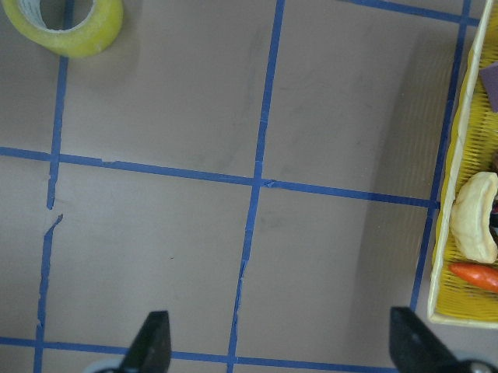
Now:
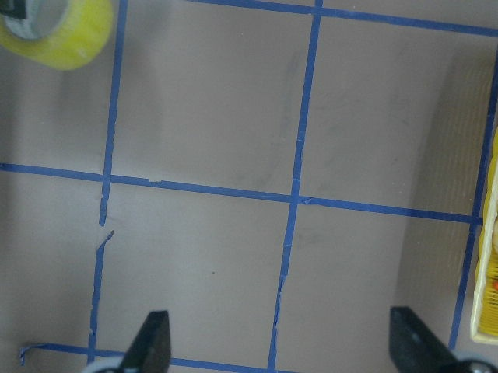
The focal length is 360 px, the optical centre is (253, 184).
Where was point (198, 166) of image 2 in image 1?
[155, 146]
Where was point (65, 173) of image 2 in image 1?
[8, 151]
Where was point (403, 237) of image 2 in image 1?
[364, 221]
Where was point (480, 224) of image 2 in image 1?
[437, 208]
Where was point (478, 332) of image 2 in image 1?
[434, 313]
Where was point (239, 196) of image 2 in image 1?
[199, 178]
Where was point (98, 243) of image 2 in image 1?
[46, 228]
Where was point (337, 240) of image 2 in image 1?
[299, 224]
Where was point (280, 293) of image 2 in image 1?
[241, 278]
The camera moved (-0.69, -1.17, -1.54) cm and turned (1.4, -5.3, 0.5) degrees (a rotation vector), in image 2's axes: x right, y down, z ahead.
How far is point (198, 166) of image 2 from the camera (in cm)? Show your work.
Match in image 1: (155, 146)
Lens distortion: small
With the camera's turn undone = (155, 146) rotated by (-1.4, 5.3, -0.5) degrees = (190, 156)
Shift in y = 156 - 166 = -10 px
Pixels from centre = 156 - 184 = -28 px
Depth = (focal length * move down - pixels from centre * move ahead) / shift = (360 * (-1.17) - (-28) * (-1.54)) / (-10) = (-421.2 - 43.12) / (-10) = -464.32 / (-10) = 46.4 cm
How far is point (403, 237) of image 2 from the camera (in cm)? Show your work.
Match in image 1: (364, 221)
Lens distortion: small
With the camera's turn undone = (364, 221) rotated by (-1.4, 5.3, -0.5) degrees = (402, 230)
Shift in y = 230 - 237 = -7 px, too small to triangulate
Depth by eye: about 47.3 cm
